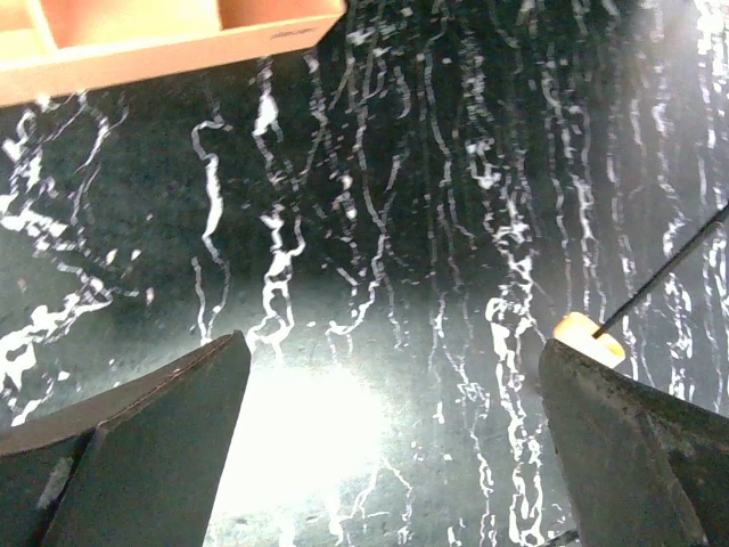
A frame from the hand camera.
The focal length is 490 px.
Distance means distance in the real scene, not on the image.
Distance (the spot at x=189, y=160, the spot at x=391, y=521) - 0.274 m
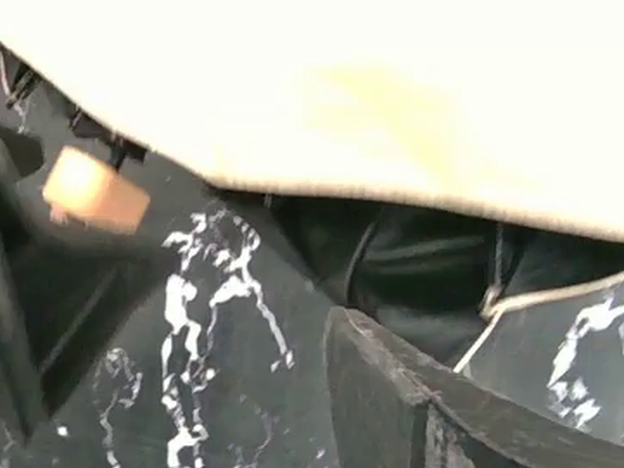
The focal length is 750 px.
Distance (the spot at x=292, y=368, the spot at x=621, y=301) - 0.144 m
